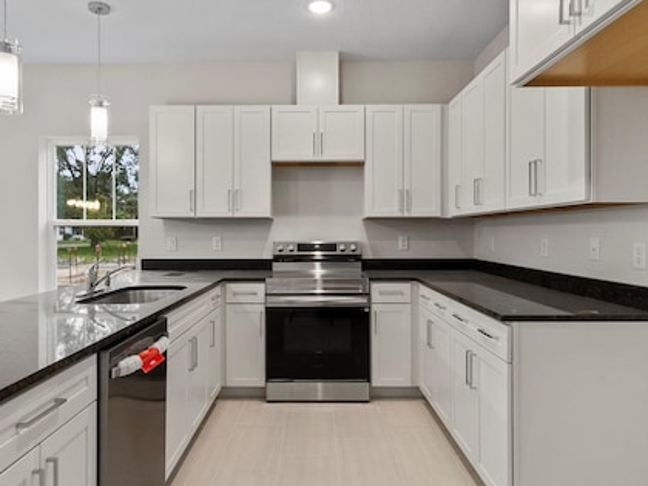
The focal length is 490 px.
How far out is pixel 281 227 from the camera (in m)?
4.18

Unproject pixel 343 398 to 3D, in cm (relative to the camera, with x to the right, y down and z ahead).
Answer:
(14, 114, 359)

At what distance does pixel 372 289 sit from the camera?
3662mm

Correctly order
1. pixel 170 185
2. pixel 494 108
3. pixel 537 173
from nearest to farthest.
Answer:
pixel 537 173 → pixel 494 108 → pixel 170 185

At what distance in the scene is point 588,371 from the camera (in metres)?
1.98

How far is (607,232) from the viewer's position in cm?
232

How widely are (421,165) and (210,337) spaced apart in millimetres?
2059

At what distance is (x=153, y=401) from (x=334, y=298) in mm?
1776

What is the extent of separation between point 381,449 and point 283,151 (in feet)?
7.38

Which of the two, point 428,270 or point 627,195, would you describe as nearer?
point 627,195

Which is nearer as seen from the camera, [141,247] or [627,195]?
[627,195]

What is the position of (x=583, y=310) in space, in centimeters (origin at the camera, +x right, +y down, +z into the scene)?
(107, 28, 206)

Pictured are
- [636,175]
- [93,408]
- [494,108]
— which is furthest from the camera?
[494,108]

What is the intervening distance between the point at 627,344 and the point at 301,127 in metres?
2.67

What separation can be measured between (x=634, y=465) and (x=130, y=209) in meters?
3.96

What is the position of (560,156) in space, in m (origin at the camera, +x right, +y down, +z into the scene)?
(1.03, -0.38, 2.15)

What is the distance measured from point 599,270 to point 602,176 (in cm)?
63

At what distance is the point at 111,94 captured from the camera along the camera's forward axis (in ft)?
13.7

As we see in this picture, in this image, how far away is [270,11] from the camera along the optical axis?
3.17 m

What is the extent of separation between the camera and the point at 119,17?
10.6 ft

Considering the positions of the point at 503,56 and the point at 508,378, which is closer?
the point at 508,378

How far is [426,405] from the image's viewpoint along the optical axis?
359cm

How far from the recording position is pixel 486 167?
3012 mm
